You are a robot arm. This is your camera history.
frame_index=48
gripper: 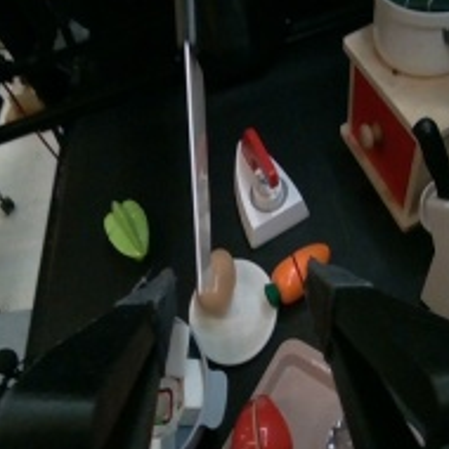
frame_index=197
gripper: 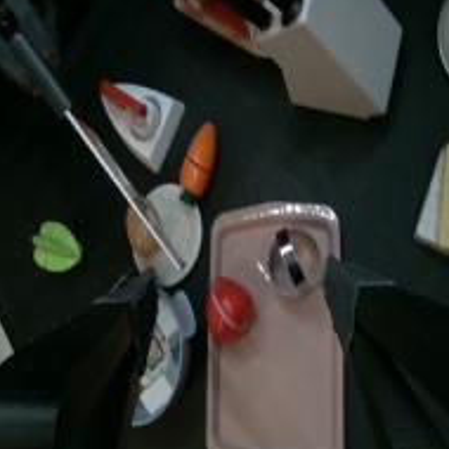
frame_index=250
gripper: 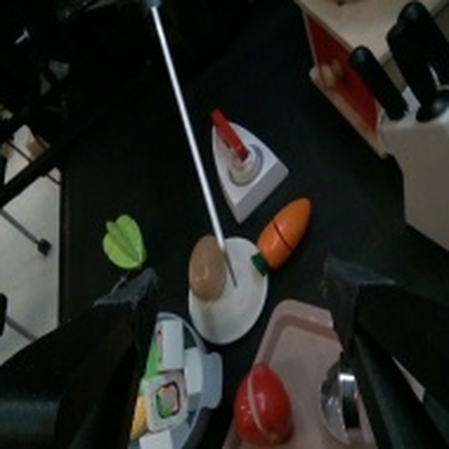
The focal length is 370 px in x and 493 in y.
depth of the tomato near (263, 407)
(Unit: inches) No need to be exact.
Depth: 13in.

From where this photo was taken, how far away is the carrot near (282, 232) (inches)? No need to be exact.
About 16in.

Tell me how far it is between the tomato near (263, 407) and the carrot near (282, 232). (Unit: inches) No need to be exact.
They're about 6in apart.

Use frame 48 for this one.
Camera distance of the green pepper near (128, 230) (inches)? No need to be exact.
I'd say 18in.

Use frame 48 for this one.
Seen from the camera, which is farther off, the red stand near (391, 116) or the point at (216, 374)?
The red stand near (391, 116) is further.

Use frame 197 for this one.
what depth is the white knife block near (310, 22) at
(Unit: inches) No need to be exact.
13in from the camera.

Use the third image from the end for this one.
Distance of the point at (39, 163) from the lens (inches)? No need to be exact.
Depth: 66in.

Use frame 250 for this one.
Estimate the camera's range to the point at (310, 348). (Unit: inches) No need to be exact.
14in, roughly.

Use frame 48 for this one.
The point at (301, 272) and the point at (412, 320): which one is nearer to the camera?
I'd say the point at (412, 320).

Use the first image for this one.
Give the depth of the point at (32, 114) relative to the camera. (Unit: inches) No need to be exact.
Somewhere near 26in.

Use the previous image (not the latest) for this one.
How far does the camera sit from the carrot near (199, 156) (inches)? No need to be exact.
The camera is 18in from the carrot near (199, 156).

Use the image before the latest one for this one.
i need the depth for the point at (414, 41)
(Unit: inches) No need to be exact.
16in or so.

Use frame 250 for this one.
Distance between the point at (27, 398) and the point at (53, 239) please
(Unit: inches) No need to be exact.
About 69in apart.

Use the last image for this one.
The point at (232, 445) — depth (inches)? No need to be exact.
About 14in.

